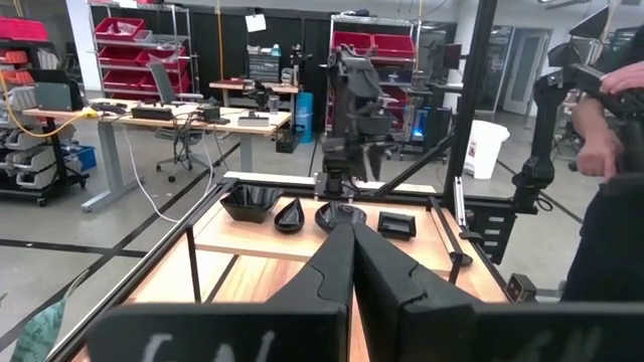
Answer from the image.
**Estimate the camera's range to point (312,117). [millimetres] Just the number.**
4130

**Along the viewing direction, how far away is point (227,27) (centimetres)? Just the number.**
375.7

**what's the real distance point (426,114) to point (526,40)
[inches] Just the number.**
87.9

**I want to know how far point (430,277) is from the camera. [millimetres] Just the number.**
69

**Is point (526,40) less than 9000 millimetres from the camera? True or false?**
True

